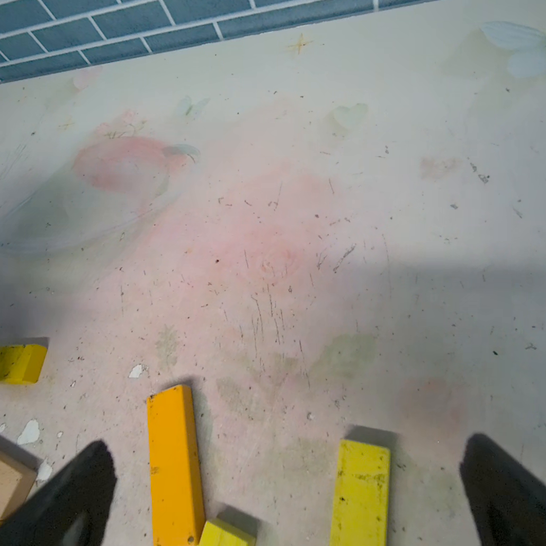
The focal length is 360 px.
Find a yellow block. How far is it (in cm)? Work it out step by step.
Pixel: (176, 493)
Opposite edges: (150, 470), (198, 469)
Span in pixels = sqrt((198 - 150)**2 + (470 - 469)**2) = 48 px
True span ~ 3.3 cm
Distance from the camera = focal length * true span / span in pixels = 360 * 3.3 / 48 = 24.8 cm
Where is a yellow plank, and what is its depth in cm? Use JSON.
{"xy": [14, 363], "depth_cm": 31.4}
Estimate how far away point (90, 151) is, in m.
0.46
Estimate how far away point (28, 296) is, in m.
0.37
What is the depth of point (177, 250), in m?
0.34
